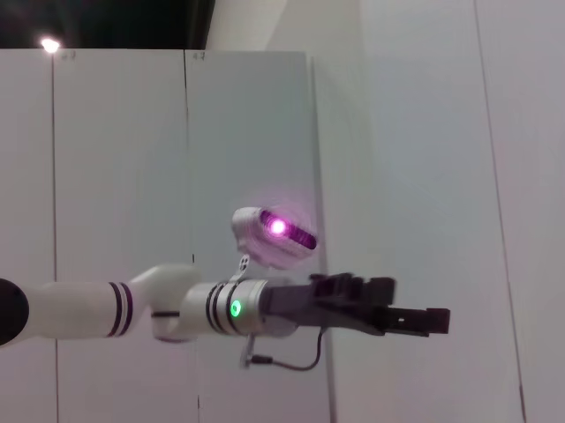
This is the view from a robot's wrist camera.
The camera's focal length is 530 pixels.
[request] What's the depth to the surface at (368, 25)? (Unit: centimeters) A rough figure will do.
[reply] Approx. 110 cm.
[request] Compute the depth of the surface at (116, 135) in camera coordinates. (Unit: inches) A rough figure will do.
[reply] Approx. 55 in.
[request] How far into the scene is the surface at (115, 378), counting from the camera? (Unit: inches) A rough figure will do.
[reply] Approx. 51 in.
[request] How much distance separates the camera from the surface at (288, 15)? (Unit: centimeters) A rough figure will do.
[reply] Approx. 167 cm.
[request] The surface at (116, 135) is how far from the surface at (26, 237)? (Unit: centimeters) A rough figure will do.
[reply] Approx. 34 cm.
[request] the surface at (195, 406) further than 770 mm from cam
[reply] Yes.
